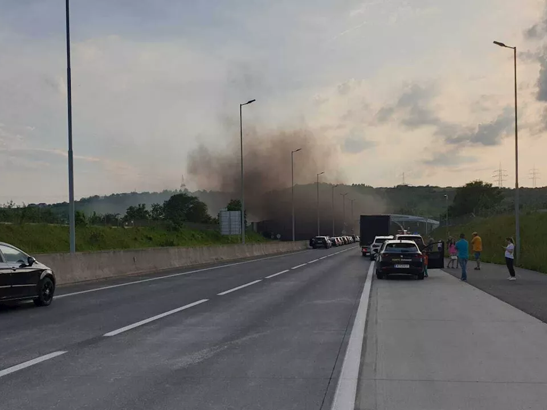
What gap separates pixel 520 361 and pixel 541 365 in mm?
284

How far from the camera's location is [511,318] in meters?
11.2

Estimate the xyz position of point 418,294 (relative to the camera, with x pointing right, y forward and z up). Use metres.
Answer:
(3.69, 16.16, -2.27)

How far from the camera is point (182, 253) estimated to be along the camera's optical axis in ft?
100

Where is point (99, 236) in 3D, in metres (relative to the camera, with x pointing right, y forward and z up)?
(-12.26, 43.86, -2.19)

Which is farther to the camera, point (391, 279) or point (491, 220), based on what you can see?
point (491, 220)

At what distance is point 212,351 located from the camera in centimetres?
791

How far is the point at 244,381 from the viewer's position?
626 cm

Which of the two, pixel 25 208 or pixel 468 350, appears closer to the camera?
pixel 468 350

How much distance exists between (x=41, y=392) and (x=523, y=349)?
5810mm

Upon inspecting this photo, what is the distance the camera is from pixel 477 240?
1028 inches

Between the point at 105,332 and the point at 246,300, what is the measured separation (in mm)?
5137

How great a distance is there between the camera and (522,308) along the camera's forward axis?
41.9 ft

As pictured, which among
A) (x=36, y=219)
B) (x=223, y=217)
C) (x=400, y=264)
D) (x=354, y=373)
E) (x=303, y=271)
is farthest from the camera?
(x=223, y=217)

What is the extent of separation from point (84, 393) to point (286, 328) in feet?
15.4

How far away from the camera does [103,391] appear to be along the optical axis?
5.79 metres

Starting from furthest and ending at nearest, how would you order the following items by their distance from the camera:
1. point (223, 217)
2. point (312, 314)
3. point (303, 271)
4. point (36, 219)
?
point (223, 217) → point (36, 219) → point (303, 271) → point (312, 314)

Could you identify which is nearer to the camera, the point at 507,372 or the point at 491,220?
the point at 507,372

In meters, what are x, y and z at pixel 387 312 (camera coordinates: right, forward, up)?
(2.17, 12.09, -2.05)

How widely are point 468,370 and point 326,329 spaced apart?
332 cm

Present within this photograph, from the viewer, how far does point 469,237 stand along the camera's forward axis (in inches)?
2228

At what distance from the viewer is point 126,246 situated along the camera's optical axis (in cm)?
4651

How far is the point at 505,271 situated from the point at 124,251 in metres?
15.4
